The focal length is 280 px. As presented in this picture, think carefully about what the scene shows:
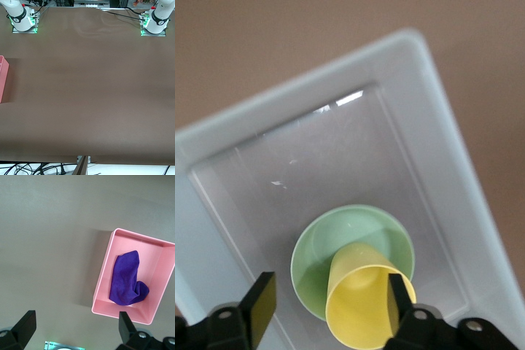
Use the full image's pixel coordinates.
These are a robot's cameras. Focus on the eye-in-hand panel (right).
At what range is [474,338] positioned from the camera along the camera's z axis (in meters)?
0.097

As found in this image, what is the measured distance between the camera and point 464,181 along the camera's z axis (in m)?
0.231

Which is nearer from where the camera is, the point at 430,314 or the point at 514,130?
the point at 430,314

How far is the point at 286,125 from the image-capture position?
0.289m

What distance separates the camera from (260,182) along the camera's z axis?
292 mm

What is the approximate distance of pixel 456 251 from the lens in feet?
1.028

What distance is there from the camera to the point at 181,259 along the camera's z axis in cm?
22.2

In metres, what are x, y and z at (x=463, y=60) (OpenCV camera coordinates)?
(0.125, -0.125, 0.310)

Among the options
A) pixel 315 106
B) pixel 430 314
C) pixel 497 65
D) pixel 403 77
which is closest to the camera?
pixel 430 314

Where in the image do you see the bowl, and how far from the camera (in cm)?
(354,233), 31.2 cm

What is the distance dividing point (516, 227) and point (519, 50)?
0.676 feet

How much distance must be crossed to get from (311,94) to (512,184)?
258 mm

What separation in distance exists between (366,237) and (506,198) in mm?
176

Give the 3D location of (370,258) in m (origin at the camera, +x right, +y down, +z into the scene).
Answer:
(0.019, 0.075, 0.254)

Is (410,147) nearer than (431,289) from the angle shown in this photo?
Yes

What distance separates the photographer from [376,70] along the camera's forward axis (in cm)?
25.8

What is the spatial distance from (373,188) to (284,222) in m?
0.103

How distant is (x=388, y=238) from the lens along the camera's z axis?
12.43 inches

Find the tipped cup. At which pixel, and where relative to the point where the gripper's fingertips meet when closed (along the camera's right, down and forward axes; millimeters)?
(362, 303), offset (23, 67, 124)
